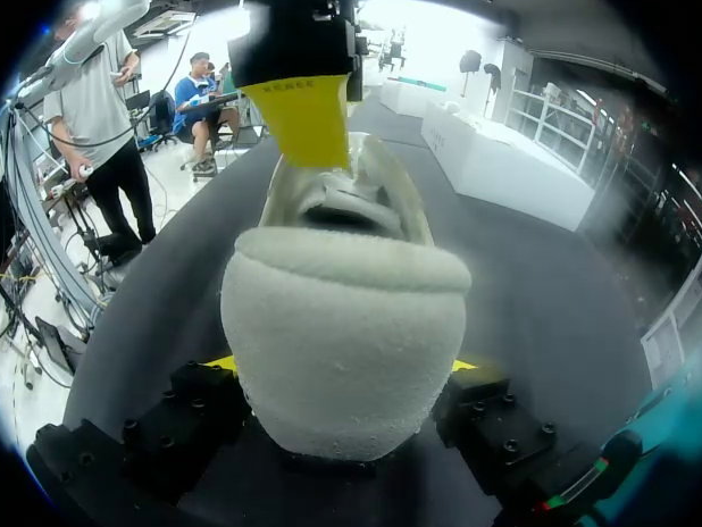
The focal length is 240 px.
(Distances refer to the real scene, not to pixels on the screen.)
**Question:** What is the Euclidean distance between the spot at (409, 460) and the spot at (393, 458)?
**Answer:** 0.9 centimetres.

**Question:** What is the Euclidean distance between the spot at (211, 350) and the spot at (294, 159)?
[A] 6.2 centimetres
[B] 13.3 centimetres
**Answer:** B

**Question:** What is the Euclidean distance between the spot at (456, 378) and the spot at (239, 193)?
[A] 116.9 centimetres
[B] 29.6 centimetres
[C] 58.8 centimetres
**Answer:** B

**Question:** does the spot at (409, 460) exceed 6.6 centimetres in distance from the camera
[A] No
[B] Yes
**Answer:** B

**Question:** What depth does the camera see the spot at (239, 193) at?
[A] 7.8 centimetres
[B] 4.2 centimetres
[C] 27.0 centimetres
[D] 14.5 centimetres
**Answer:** C

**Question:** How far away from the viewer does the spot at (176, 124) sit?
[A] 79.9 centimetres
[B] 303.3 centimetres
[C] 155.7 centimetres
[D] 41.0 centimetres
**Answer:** C

